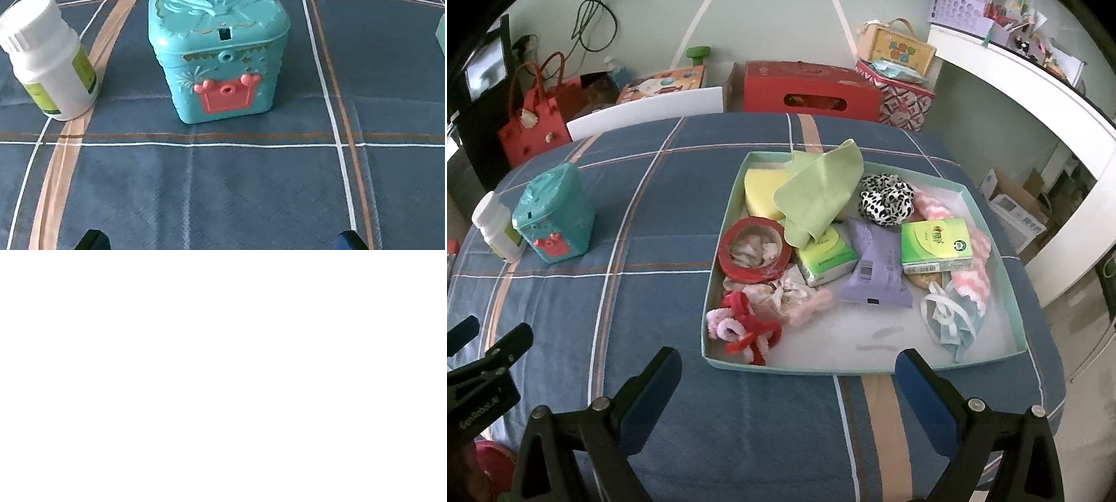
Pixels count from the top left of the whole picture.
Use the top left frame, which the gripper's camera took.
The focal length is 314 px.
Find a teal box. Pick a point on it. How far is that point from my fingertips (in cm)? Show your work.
Where the fingertips would meet: at (218, 231), depth: about 13.1 cm
Teal box: at (219, 49), depth: about 16.6 cm
Ahead = object depth - fingertip depth = 16.6 - 13.1 = 3.5 cm
Right of the fingertips: about 0.0 cm
Down from the fingertips: about -9.0 cm
Total distance = sqrt(ahead^2 + right^2 + down^2) = sqrt(3.5^2 + 0.0^2 + (-9.0)^2) = 9.7 cm
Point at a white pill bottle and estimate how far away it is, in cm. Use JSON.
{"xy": [48, 57], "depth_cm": 19.2}
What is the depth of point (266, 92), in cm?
20.9
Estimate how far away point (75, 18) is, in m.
0.326
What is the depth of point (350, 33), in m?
0.269
